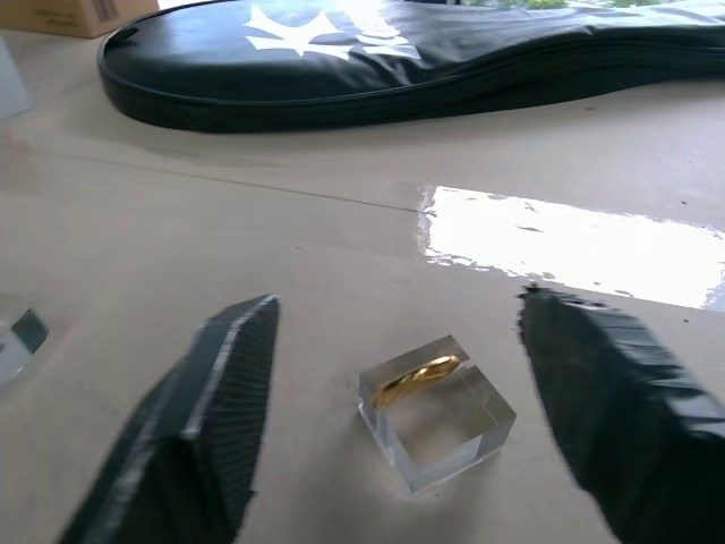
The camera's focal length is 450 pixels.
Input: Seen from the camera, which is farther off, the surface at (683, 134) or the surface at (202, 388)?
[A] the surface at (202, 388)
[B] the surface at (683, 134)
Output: [B] the surface at (683, 134)
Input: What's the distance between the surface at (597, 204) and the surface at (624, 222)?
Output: 0.016 meters
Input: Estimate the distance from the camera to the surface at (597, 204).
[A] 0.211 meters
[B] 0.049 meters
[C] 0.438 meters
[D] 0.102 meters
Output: [A] 0.211 meters
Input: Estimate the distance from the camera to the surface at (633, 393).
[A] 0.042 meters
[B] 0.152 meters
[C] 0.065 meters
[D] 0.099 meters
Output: [C] 0.065 meters
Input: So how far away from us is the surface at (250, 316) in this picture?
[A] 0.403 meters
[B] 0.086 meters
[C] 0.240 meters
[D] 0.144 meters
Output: [B] 0.086 meters
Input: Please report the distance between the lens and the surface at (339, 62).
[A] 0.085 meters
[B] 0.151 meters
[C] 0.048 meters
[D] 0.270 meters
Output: [D] 0.270 meters
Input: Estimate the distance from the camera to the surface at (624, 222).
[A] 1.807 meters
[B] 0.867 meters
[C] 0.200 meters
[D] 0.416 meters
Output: [C] 0.200 meters
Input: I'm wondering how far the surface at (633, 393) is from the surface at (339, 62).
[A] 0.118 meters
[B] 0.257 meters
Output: [B] 0.257 meters
